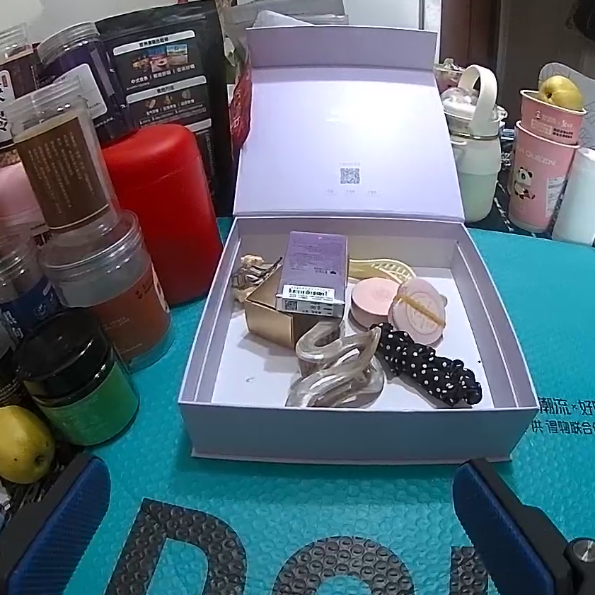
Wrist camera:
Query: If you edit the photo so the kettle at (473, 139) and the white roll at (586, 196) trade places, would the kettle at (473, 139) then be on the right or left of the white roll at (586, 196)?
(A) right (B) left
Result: (A) right
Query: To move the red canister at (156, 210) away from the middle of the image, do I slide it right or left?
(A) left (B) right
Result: (A) left
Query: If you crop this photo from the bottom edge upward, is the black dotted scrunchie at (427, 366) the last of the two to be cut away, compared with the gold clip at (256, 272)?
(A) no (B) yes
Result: (A) no
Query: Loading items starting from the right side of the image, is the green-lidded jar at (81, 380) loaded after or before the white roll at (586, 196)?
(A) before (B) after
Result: (B) after
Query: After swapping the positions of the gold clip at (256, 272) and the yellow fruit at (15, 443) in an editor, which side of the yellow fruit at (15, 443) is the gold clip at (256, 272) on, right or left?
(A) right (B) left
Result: (B) left
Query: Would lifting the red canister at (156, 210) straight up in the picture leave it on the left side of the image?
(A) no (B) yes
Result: (B) yes
